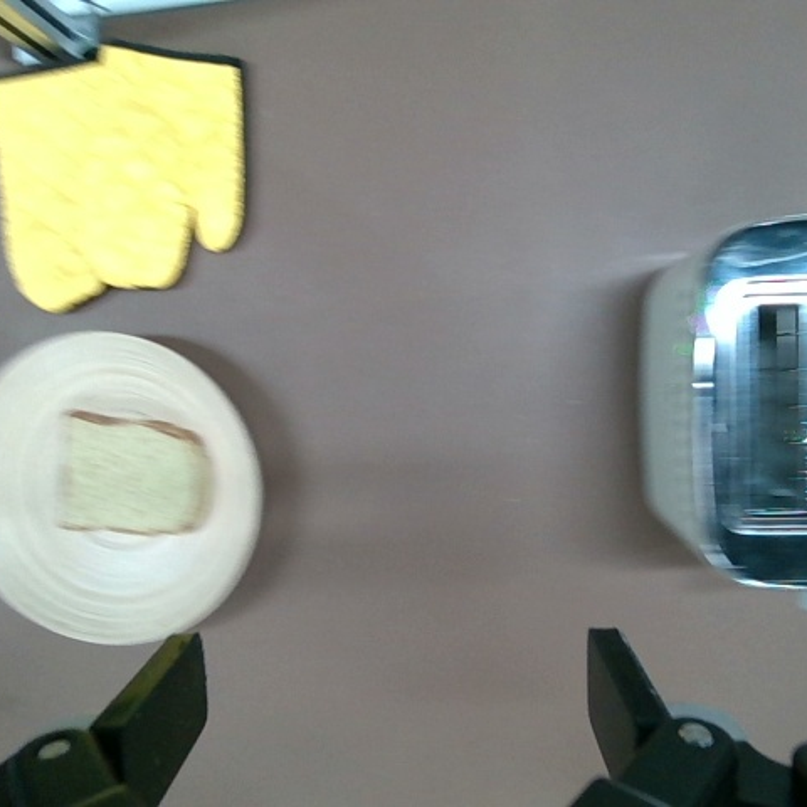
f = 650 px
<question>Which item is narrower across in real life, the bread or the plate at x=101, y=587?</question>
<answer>The bread</answer>
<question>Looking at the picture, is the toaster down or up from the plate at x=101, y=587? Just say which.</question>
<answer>Up</answer>
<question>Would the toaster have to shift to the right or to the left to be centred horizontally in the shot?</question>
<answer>Left</answer>
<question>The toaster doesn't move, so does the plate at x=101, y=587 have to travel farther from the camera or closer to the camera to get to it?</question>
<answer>Closer</answer>
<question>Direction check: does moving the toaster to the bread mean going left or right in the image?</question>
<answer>Left</answer>
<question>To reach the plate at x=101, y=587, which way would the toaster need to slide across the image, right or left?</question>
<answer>Left</answer>
